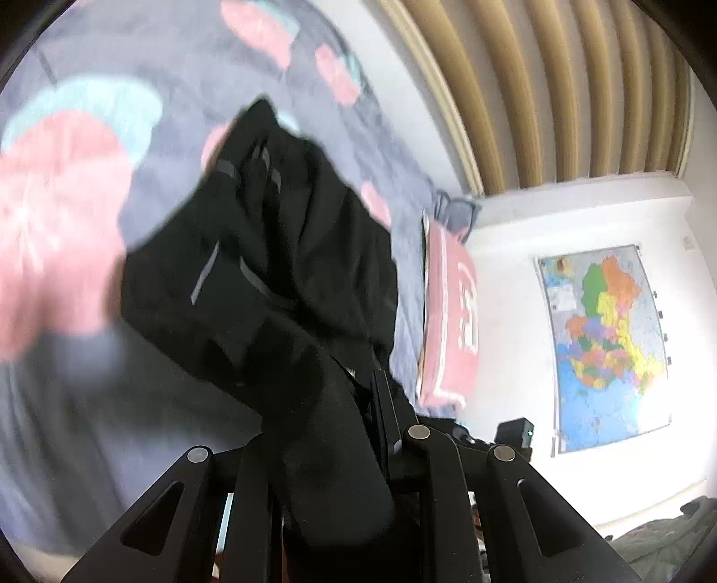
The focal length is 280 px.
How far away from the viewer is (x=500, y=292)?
3.756ft

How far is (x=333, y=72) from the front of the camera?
0.543 meters

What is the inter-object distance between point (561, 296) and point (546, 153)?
645mm

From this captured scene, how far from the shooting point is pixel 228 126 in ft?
0.881

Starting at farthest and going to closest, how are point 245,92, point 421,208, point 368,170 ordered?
point 421,208
point 368,170
point 245,92

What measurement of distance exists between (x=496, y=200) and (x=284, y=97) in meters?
1.116

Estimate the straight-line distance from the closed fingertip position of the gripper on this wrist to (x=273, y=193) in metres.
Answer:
0.252

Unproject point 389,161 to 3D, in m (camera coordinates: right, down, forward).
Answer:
(0.108, -0.475, 0.817)

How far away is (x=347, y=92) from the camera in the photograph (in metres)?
0.607

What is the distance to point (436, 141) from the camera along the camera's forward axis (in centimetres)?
94.0

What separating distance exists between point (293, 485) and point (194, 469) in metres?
0.031

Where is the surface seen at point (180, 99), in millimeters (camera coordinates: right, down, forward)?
(-207, -244, 205)

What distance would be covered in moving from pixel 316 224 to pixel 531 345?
3.531 feet

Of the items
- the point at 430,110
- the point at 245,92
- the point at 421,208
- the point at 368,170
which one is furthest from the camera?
the point at 421,208

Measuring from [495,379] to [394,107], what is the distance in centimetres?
114.8

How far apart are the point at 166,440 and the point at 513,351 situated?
119.4 cm

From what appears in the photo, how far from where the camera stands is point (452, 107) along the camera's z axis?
761 mm

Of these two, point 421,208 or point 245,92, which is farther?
point 421,208

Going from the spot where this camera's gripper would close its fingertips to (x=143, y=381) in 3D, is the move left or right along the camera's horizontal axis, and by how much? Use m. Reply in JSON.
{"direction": "left", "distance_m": 0.193}

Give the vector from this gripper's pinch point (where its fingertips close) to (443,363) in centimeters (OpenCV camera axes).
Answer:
(26.8, 14.1, 67.4)

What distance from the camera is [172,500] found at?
50 millimetres

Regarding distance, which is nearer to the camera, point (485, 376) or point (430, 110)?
point (430, 110)

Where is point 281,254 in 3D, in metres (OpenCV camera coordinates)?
(-0.083, -0.057, 0.295)

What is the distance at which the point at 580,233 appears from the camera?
98.2 centimetres

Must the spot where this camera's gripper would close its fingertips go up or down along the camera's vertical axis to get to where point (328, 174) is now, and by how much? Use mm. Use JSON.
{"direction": "up", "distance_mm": 226}

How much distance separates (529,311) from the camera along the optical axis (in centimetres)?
105.4

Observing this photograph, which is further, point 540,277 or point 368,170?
point 540,277
